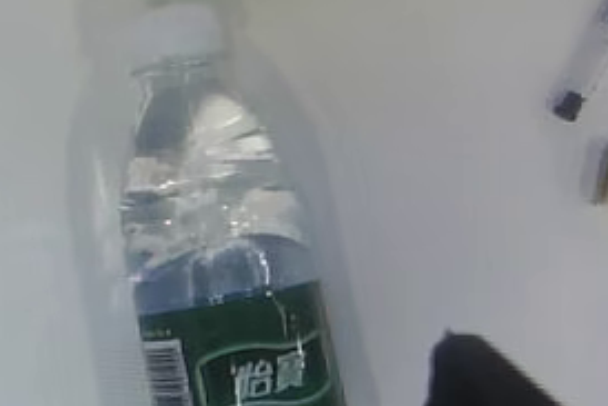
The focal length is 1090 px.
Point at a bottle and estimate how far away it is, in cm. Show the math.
Pixel: (238, 342)
Endpoints: (138, 311), (313, 272)
Size in the image = sqrt((313 - 138)^2 + (311 - 272)^2) = 179 px
Real size: about 5.6 cm
Depth = focal length * real size / size in the image = 1090 * 5.6 / 179 = 34.1 cm
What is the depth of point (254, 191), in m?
0.34
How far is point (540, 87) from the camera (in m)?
0.40
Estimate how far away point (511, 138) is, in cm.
39.4
